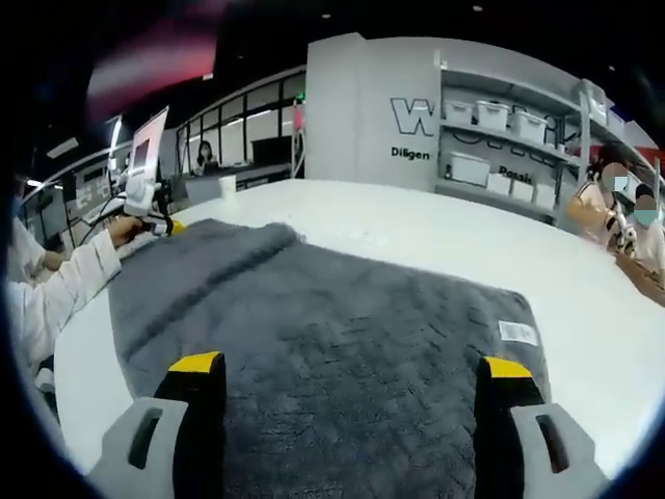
Which of these two is further from the camera: pixel (x=383, y=172), the white table at (x=416, y=234)?
pixel (x=383, y=172)

quick check: the grey towel at (x=333, y=343) or pixel (x=501, y=304) closer to cam?
the grey towel at (x=333, y=343)

Find the depth of pixel (x=231, y=158). I need it in millimetres. A rough figure will do. Say it as you would aloud.
four thousand one hundred fifty-eight millimetres

Tell me if pixel (x=285, y=263) is farther away than pixel (x=460, y=344). Answer yes or no.
yes

Can you tell how far pixel (x=324, y=112) is from the camera, in millimetres? A rough figure will do. Say it as you would aloud.
two thousand three hundred fifty-six millimetres

Please report the distance between the lens and pixel (x=354, y=362). I need it in millimetres. A rough figure will do. Say it as you would aloud.
one hundred sixty-eight millimetres

